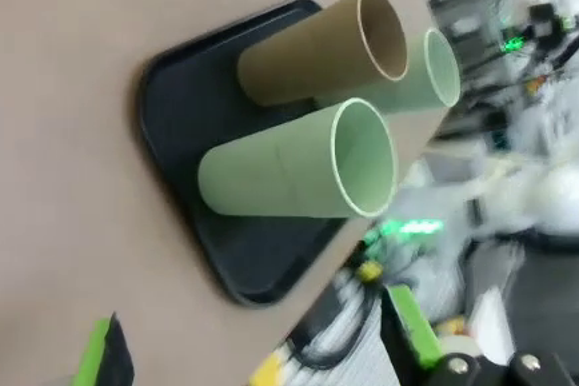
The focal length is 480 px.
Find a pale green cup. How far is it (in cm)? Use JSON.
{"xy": [322, 164], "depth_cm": 32.7}
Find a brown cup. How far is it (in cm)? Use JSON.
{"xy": [346, 47], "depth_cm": 39.1}
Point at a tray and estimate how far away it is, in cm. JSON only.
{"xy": [195, 107], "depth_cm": 43.0}
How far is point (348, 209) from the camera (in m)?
0.336
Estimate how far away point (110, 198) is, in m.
0.362
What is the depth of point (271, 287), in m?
0.470
